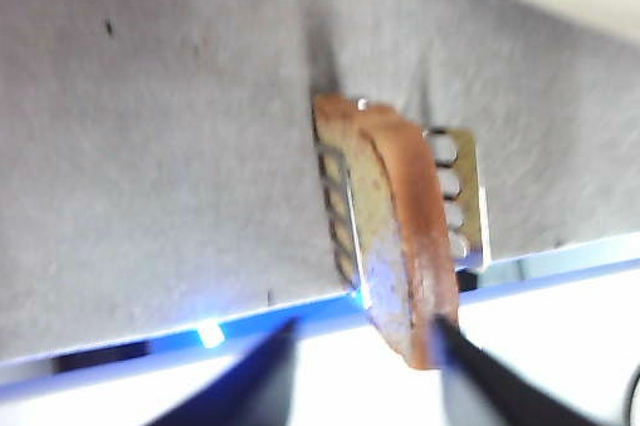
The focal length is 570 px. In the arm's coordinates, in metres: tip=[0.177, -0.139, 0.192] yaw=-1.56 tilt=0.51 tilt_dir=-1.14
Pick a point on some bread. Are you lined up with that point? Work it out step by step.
Bread: pixel (399, 214)
Going straight down, the gripper lands at: (205, 220)
Error right in the picture ≈ 0.038 m
Error up in the picture ≈ 0.019 m
Picture right, in the arm's axes = (cos(yaw), sin(yaw)) = (cos(-1.56), sin(-1.56)) = (0.011, -1.000)
Picture up, in the arm's axes = (-sin(yaw), cos(yaw)) = (1.000, 0.011)
Move = error right × picture right + error up × picture up = 0.038 × (0.011, -1.000) + 0.019 × (1.000, 0.011) = (0.019, -0.038) m
New position = tip + move = (0.177, -0.139) + (0.019, -0.038) = (0.196, -0.177) m
Distance to move = √(0.019² + (-0.038)²) = 0.042 m
Lined up (within 0.02 m)? 0.042 ≥ 0.02, so no
